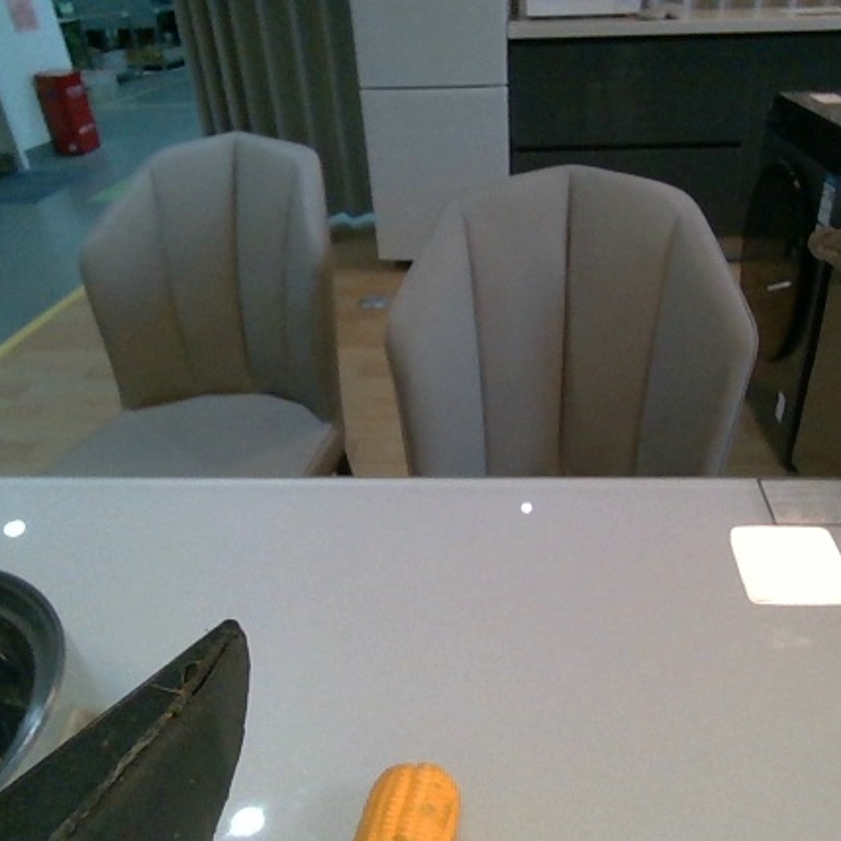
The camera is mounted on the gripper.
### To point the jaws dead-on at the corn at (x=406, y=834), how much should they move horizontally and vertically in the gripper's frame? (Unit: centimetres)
5.7 centimetres to the left / 27.7 centimetres down

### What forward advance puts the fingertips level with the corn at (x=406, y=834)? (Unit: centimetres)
about 17.1 centimetres

